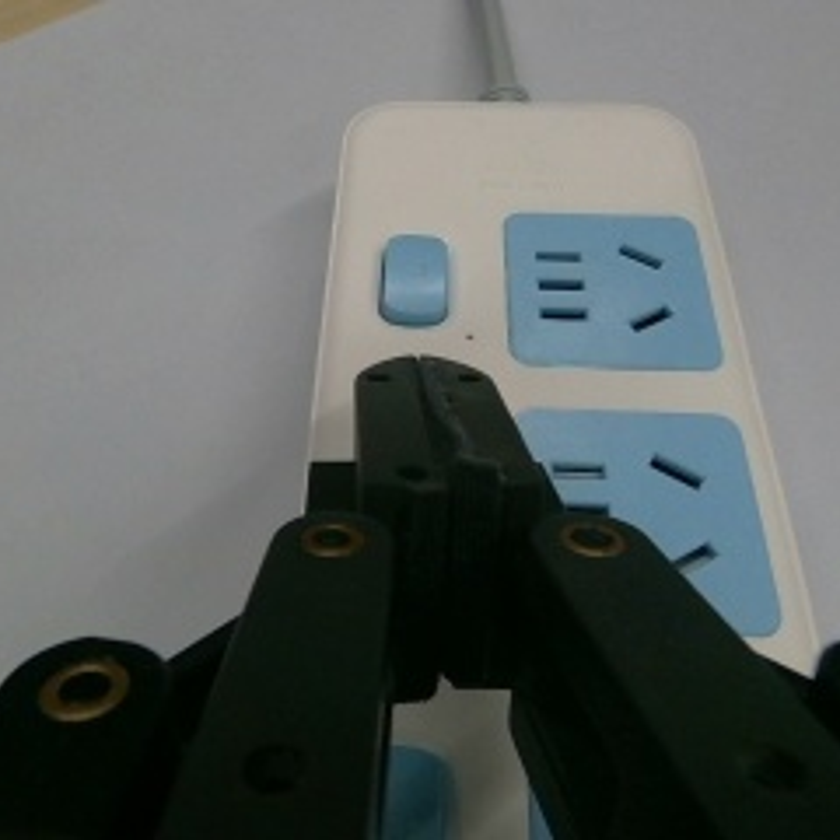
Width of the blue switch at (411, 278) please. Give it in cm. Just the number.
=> 1.1
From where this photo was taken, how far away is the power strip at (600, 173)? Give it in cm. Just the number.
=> 14.5
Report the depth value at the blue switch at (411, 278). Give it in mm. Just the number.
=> 130
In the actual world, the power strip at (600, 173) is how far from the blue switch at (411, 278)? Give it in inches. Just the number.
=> 1.8
